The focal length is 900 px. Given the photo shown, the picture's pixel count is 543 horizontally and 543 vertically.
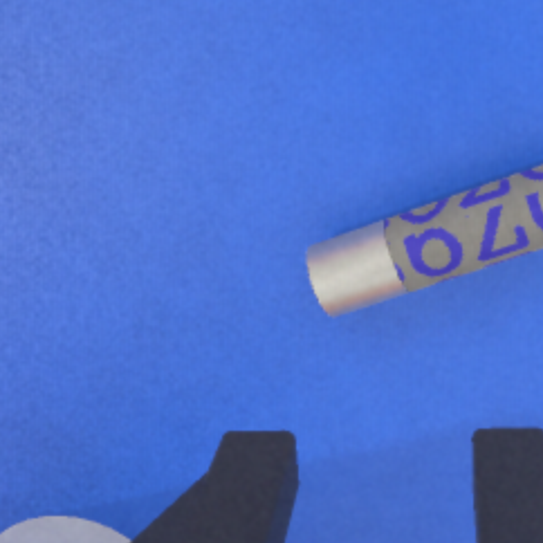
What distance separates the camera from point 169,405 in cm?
19.7

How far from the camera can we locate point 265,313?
184 mm

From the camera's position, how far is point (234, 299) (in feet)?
0.606

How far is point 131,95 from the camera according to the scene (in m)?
0.174

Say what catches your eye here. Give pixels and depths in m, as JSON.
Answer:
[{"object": "battery", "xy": [447, 238], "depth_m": 0.156}]

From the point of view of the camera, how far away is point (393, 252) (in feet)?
0.522

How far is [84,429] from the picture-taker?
0.666 ft
